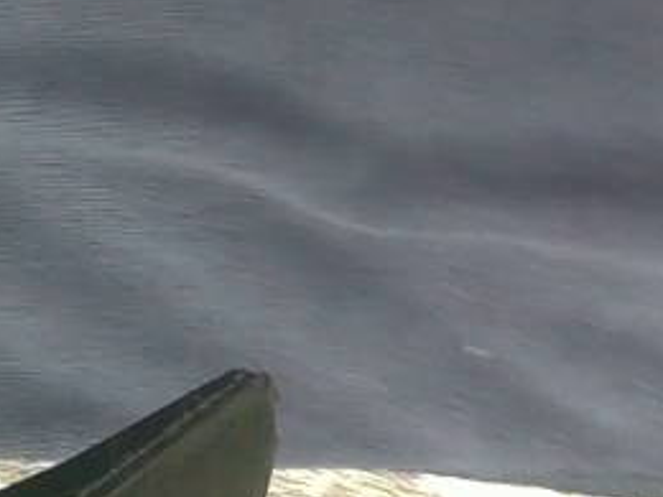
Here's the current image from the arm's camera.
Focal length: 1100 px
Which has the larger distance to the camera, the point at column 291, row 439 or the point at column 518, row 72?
the point at column 291, row 439

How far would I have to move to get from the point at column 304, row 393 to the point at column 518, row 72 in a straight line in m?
0.08 meters

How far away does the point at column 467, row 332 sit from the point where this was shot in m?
0.21 meters

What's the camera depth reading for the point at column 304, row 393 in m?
0.23 meters

